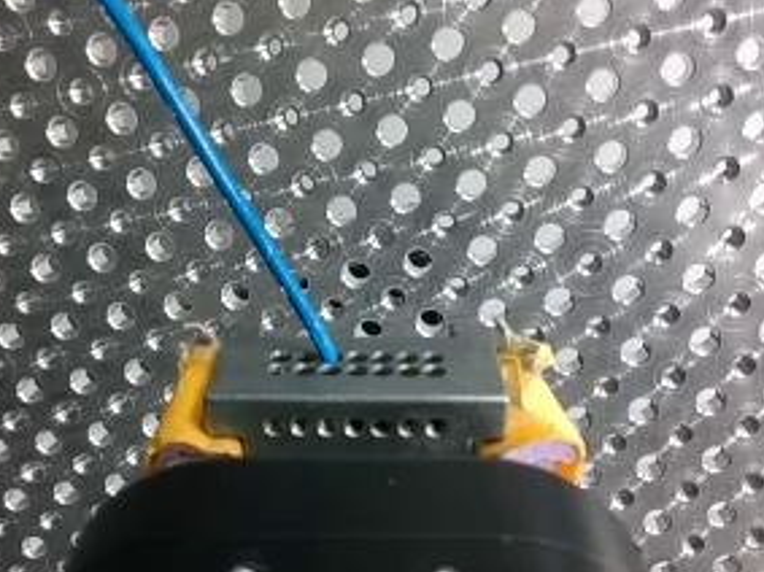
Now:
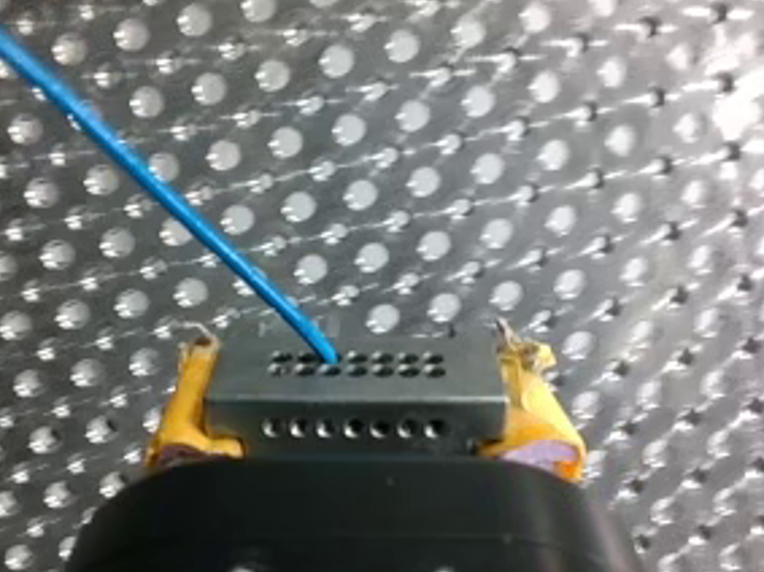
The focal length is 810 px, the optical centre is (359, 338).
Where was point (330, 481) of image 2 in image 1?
on the gripper
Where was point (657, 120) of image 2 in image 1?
out of view
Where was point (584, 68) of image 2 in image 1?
out of view
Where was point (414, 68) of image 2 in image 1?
out of view
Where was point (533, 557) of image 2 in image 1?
on the gripper
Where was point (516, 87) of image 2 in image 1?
out of view
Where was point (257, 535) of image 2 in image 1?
on the gripper
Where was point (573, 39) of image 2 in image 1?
out of view
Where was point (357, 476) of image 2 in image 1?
on the gripper
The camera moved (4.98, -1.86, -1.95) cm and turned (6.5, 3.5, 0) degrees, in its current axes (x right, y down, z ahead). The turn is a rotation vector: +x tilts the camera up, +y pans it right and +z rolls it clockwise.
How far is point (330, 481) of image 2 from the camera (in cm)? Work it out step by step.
In image 1: it moves with the camera, so can't triangulate
Estimated depth: about 8.5 cm
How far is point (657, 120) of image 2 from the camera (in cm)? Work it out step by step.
In image 1: out of view, so can't triangulate
Estimated depth: about 24.2 cm
